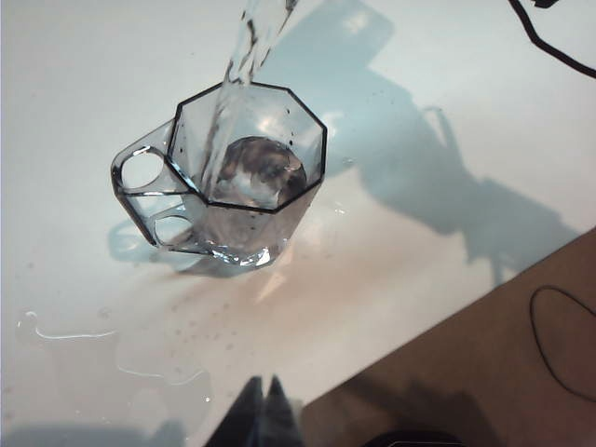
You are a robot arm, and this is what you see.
How much more must the gripper move forward for its fingers to be level with the faceted grey-tinted mug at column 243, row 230? [centimetres] A rough figure will do. -> 13 cm
If you want to line up with the faceted grey-tinted mug, is it a left or a right move? -> left
